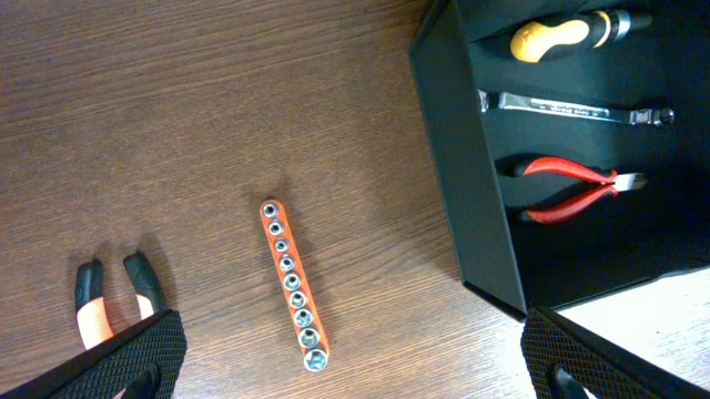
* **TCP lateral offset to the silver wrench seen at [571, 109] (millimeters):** right by 164
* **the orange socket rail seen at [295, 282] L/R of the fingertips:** left
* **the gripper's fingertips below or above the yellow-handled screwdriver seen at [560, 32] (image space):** below
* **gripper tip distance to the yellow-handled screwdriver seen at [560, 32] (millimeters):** 253
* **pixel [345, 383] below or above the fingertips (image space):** below
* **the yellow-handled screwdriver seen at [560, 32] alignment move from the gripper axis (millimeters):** right by 140; up by 68
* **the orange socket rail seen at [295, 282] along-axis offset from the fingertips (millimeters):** 125
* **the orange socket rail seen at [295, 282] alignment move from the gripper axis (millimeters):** left by 41; down by 86
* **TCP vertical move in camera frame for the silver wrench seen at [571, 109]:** up
